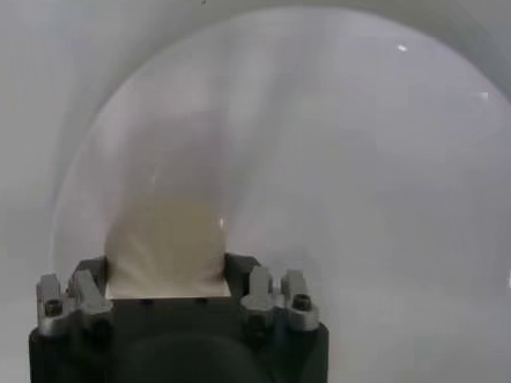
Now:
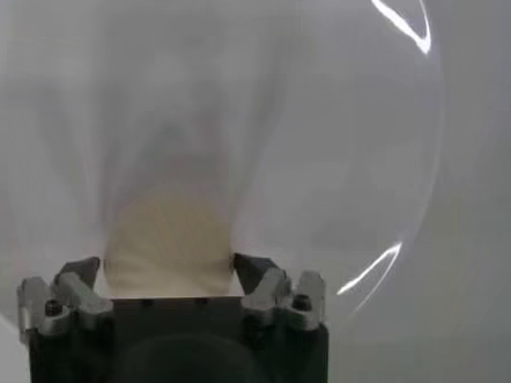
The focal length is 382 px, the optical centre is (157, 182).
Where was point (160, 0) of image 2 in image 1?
[271, 143]
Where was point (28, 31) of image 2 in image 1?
[151, 167]
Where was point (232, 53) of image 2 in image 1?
[336, 194]
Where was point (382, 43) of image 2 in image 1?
[491, 195]
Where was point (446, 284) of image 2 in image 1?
out of view
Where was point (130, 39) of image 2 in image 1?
[240, 177]
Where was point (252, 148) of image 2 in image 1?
[348, 284]
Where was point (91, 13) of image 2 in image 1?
[208, 152]
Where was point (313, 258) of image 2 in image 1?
out of view
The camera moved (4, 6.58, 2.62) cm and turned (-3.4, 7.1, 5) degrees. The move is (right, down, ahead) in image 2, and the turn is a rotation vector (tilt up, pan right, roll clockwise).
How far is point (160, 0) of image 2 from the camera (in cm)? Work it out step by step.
Same point in image 1: (271, 143)
Lens distortion: small
Corrected for the turn = (271, 143) rotated by (3.4, -7.1, -5) degrees = (217, 114)
Parallax in y = 114 - 0 = 114 px
Pixels from centre = 114 - 182 = -68 px
Depth = (focal length * move down - pixels from centre * move ahead) / parallax = (382 * 6.58 - (-68) * 2.62) / 114 = (2513.56 - (-178.16)) / 114 = 2691.72 / 114 = 23.6 cm
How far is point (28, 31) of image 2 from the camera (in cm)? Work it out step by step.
Same point in image 1: (151, 167)
Lens distortion: small
Corrected for the turn = (151, 167) rotated by (3.4, -7.1, -5) degrees = (101, 147)
Parallax in y = 147 - 31 = 116 px
Pixels from centre = 147 - 182 = -35 px
Depth = (focal length * move down - pixels from centre * move ahead) / parallax = (382 * 6.58 - (-35) * 2.62) / 116 = (2513.56 - (-91.7)) / 116 = 2605.26 / 116 = 22.5 cm
